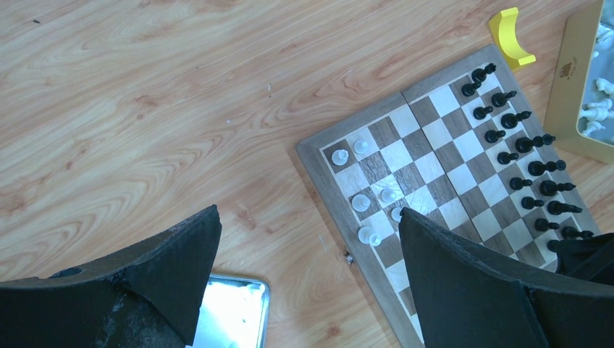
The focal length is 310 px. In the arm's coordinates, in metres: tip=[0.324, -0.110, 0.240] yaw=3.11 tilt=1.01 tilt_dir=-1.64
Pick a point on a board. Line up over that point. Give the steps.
Board: at (429, 159)
Spot straight below the gripper: (298, 214)
Gap right in the image ≈ 0.154 m
Gap up in the image ≈ 0.066 m
Image right, in the arm's axes = (cos(yaw), sin(yaw)) = (cos(3.11), sin(3.11)) = (-1.000, 0.032)
Image up, in the arm's axes = (-sin(yaw), cos(yaw)) = (-0.032, -1.000)
Move = gap right · image right + gap up · image up = 0.154 · (-1.000, 0.032) + 0.066 · (-0.032, -1.000) = (-0.156, -0.061) m
New position = tip + move = (0.324, -0.110) + (-0.156, -0.061) = (0.168, -0.171) m
Length of the move = √((-0.156)² + (-0.061)²) = 0.168 m
Lined up before moving (within 0.02 m)? 0.168 ≥ 0.02, so no
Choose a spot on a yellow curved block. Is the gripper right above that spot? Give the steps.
Yellow curved block: at (518, 58)
Spot straight below the gripper: (298, 214)
Gap right in the image ≈ 0.278 m
Gap up in the image ≈ 0.200 m
Image right, in the arm's axes = (cos(yaw), sin(yaw)) = (cos(3.11), sin(3.11)) = (-1.000, 0.032)
Image up, in the arm's axes = (-sin(yaw), cos(yaw)) = (-0.032, -1.000)
Move = gap right · image right + gap up · image up = 0.278 · (-1.000, 0.032) + 0.200 · (-0.032, -1.000) = (-0.284, -0.191) m
New position = tip + move = (0.324, -0.110) + (-0.284, -0.191) = (0.040, -0.301) m
Length of the move = √((-0.284)² + (-0.191)²) = 0.342 m
Lined up (within 0.02 m)? 0.342 ≥ 0.02, so no
